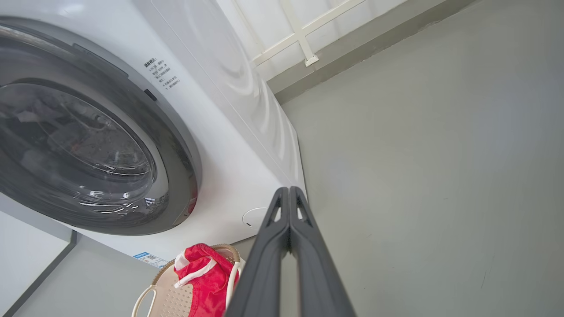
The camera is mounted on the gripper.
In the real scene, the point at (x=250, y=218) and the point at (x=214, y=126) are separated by 29 cm, point to point.
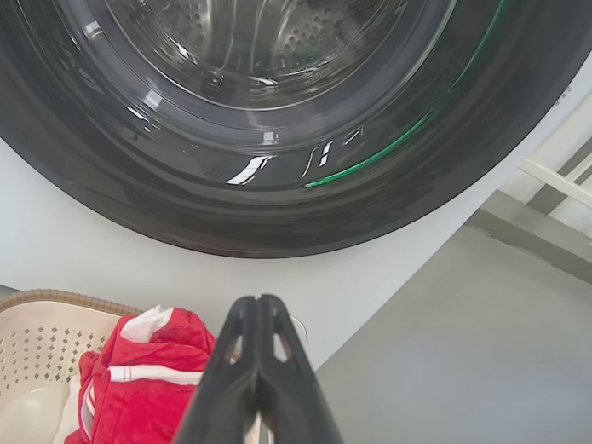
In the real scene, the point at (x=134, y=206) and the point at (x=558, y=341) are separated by 115 cm, point to point.
